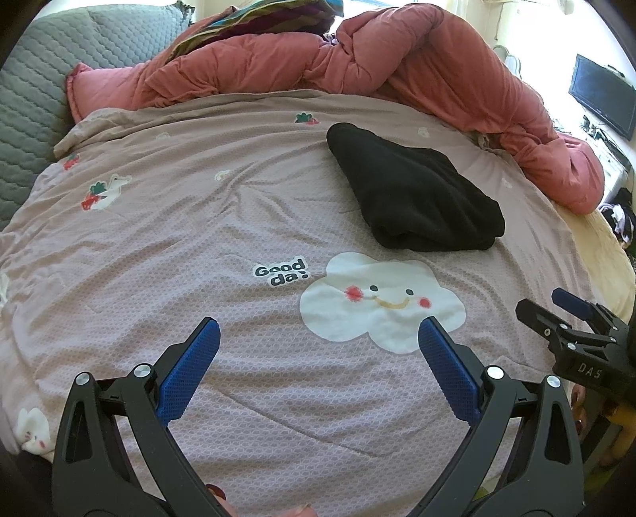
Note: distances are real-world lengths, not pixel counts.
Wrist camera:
straight-line distance pixel x=481, y=247 to pixel x=391, y=275	15.3 centimeters
straight-line distance pixel x=158, y=216 to pixel x=220, y=94	41.9 centimeters
straight-line distance pixel x=468, y=161 to pixel x=281, y=360	55.5 centimeters
